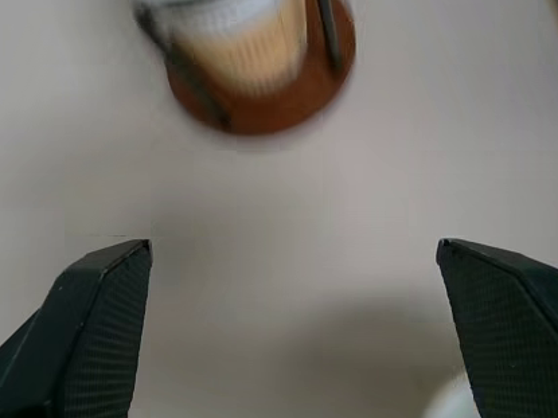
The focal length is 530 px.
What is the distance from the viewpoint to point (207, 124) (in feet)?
0.943

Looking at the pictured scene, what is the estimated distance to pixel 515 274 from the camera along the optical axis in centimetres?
7.9

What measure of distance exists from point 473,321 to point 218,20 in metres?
0.151

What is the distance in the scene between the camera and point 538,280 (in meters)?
0.077

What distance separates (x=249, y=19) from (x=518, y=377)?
0.169 metres

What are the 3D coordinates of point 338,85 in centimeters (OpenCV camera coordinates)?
(3.0, -6.4, 27.7)

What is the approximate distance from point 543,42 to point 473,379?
0.228 m

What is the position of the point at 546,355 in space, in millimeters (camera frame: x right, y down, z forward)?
(34, 19, 70)

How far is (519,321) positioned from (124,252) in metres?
0.062

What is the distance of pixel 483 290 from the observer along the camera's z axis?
0.288ft

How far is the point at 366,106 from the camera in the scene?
27.6 cm

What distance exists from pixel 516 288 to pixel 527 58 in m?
0.226

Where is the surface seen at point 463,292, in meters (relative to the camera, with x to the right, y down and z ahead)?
(0.033, 0.015, 0.097)

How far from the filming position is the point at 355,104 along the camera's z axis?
0.277 meters

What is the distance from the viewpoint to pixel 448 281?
104mm

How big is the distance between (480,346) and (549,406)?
20 mm

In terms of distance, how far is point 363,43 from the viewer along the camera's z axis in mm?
282

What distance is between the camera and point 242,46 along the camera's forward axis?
0.737 ft
